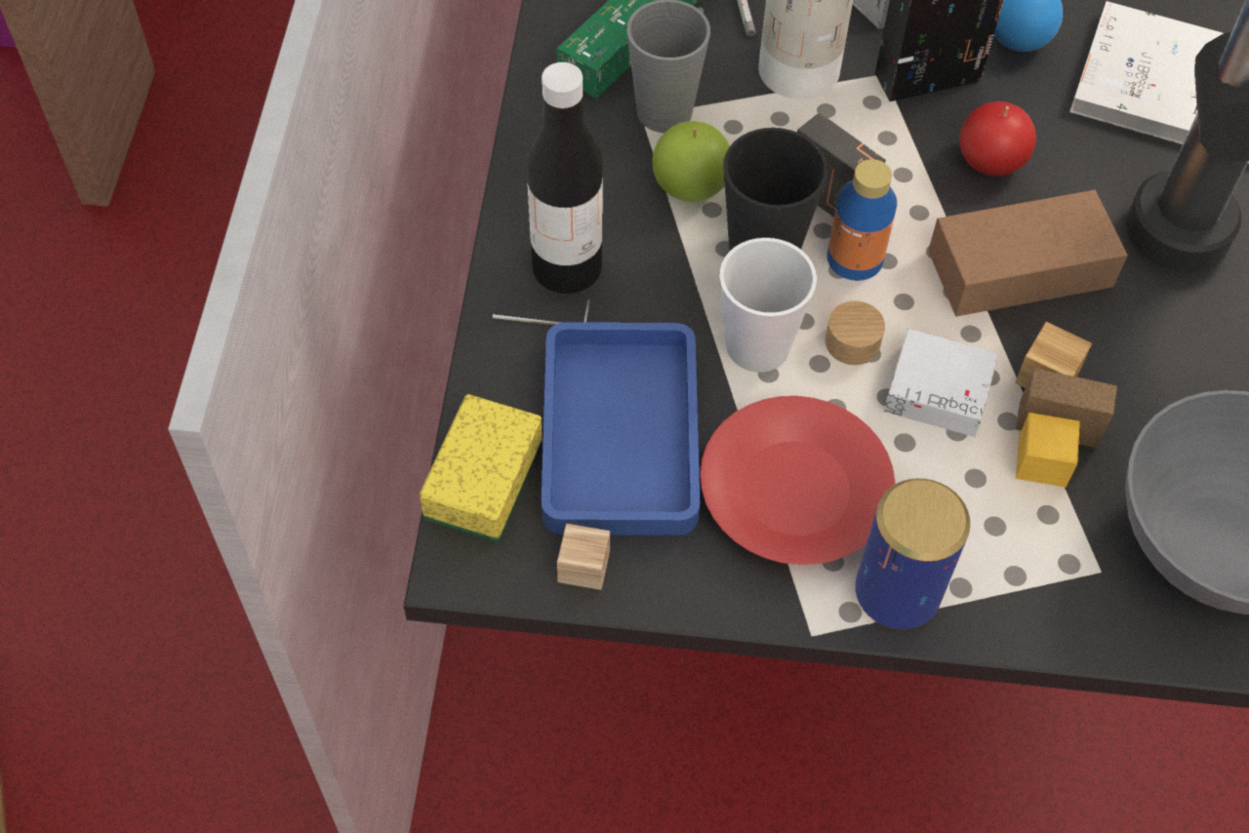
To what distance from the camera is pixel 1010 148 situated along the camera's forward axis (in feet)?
4.717

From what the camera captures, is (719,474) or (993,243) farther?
(993,243)

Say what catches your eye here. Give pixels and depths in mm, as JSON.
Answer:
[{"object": "cup", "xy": [772, 180], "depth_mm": 1402}, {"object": "can", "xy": [911, 552], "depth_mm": 1147}]

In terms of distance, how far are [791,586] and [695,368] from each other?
0.198 m

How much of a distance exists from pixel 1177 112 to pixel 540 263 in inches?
23.66

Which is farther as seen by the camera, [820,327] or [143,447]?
[143,447]

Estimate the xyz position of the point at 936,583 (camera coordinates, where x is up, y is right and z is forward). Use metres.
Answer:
(-0.120, 0.223, 1.184)

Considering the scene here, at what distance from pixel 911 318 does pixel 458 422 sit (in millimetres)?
397

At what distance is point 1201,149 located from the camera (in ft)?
4.385

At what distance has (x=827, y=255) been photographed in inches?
56.18

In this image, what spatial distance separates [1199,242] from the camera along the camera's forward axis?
140.3 centimetres

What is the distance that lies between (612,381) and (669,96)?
0.903ft

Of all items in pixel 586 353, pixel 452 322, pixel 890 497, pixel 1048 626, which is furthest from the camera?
pixel 452 322

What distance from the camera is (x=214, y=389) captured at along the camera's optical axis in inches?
41.90

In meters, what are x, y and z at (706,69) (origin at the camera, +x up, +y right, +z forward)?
(0.324, 0.077, 1.547)

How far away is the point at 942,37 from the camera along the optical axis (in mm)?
1473

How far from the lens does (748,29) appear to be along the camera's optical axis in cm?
156.3

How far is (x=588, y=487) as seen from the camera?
130.7 cm
